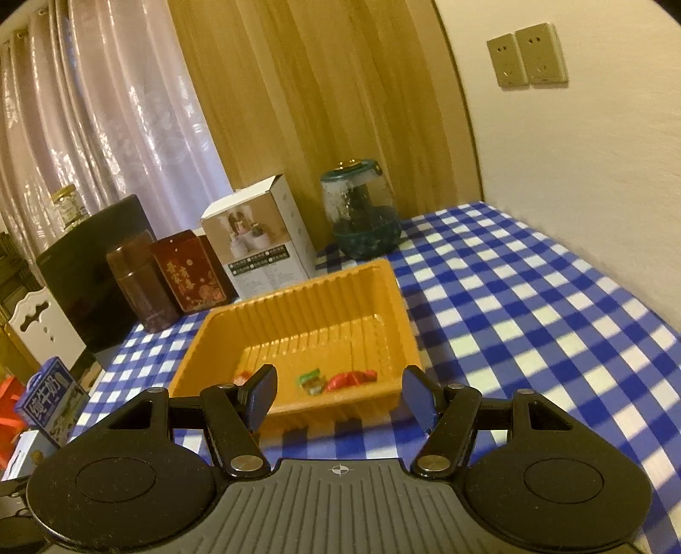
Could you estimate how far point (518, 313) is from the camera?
33.8 cm.

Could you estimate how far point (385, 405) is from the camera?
28.2 cm.

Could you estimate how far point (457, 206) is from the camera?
65.1 cm.

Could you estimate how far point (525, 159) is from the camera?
43.9 cm.

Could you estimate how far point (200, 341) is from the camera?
39.5 cm.

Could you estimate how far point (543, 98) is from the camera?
32.2 cm.

